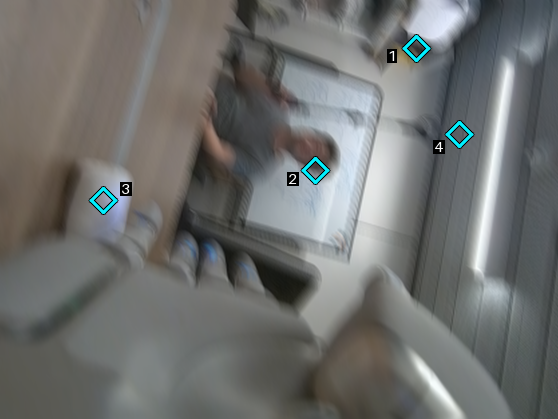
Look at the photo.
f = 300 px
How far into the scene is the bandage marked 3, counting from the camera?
About 20 cm.
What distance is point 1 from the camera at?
The camera is 251 cm from point 1.
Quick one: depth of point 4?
About 226 cm from the camera.
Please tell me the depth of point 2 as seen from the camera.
Close to 164 cm.
